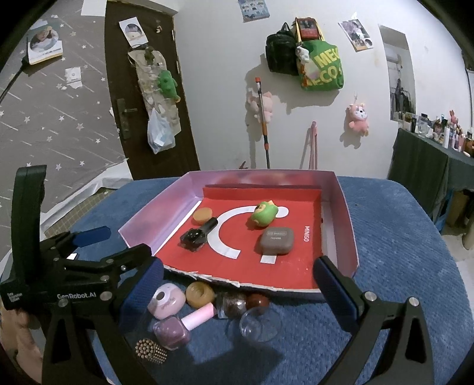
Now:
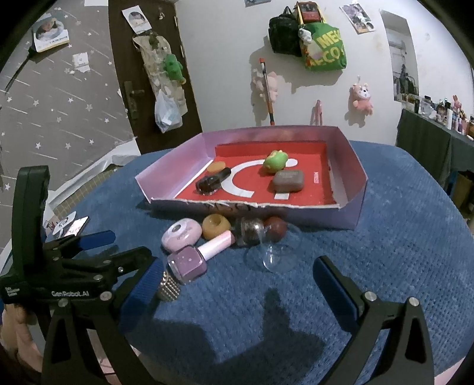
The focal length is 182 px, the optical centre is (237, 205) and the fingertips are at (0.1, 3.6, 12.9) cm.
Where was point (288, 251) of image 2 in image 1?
[268, 326]
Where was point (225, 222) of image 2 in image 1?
[208, 292]
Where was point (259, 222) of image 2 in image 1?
[242, 300]
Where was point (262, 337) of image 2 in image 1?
out of view
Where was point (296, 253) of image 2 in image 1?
[277, 328]
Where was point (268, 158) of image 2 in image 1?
[257, 211]
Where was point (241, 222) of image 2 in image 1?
[224, 298]
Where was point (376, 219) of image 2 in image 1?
[365, 288]
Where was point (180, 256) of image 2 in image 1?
[164, 327]
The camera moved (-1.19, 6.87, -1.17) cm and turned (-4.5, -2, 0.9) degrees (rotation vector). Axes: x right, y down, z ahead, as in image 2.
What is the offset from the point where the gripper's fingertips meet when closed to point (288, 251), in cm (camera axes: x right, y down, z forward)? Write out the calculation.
Same point in image 1: (268, 326)
Lens distortion: too large to triangulate
Depth by eye ≈ 18.3 cm
Right of the camera ≈ 5.4 cm
Down from the camera ≈ 4.9 cm
From the fingertips = (right, down, depth) - fingertips = (5.4, 4.9, 18.3) - (0.1, 3.6, 12.9) = (5.3, 1.3, 5.4) cm
Between the fingers? no
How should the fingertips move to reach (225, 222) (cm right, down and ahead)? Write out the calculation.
Same point in image 1: (208, 292)
Lens distortion: too large to triangulate
Depth by eye ≈ 21.7 cm
Right of the camera = (x - centre x) · depth / focal length = (225 - 237) · 21.7 / 182 = -1.4 cm
Down from the camera = (y - centre y) · depth / focal length = (222 - 205) · 21.7 / 182 = 2.0 cm
From the fingertips = (right, down, depth) - fingertips = (-1.4, 2.0, 21.7) - (0.1, 3.6, 12.9) = (-1.5, -1.6, 8.8) cm
Between the fingers? no
